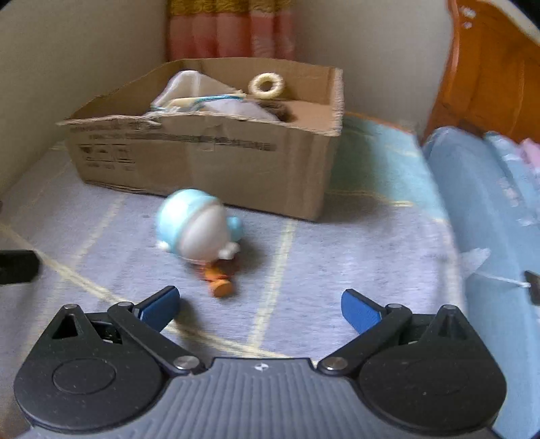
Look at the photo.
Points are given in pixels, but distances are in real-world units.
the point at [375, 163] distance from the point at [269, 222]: 153 mm
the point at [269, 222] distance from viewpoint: 195 mm
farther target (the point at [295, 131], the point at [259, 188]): the point at [259, 188]
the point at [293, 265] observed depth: 172 mm
